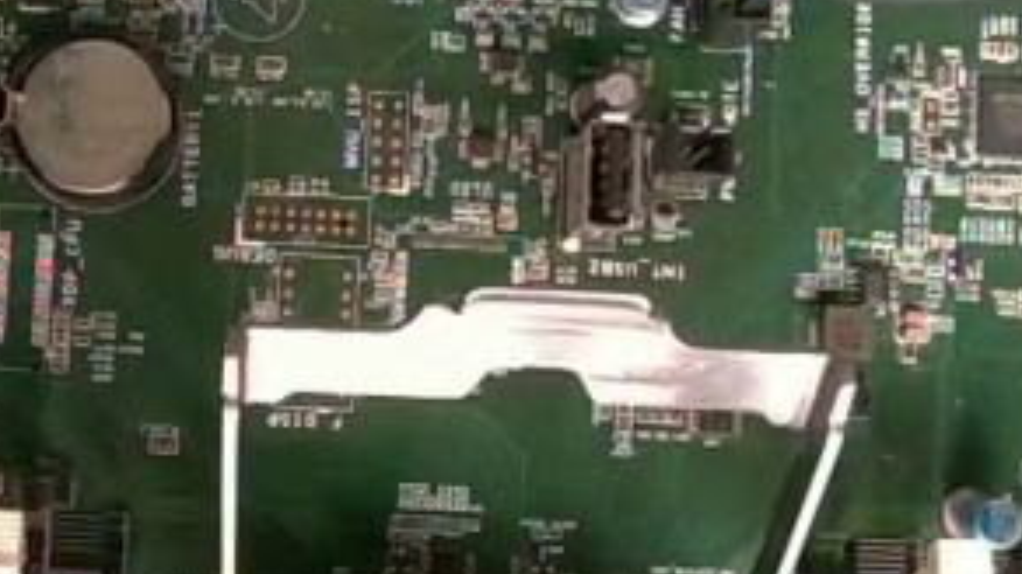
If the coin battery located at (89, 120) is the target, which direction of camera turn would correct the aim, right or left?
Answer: left
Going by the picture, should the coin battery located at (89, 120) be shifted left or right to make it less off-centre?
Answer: right
